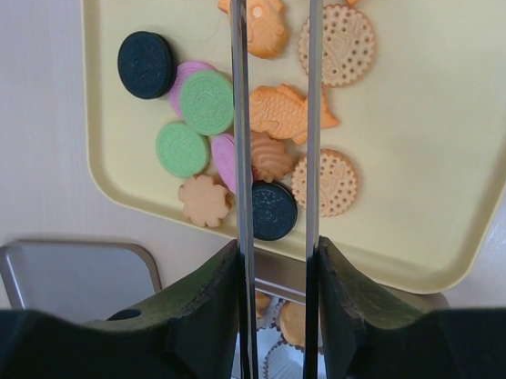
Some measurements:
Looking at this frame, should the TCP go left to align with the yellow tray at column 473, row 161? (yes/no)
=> no
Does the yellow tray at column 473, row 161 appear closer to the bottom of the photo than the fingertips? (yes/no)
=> no
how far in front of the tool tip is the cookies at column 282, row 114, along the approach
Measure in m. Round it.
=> 0.12
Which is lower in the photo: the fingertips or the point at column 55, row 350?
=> the point at column 55, row 350
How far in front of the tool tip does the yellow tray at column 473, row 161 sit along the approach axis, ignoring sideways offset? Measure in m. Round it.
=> 0.09
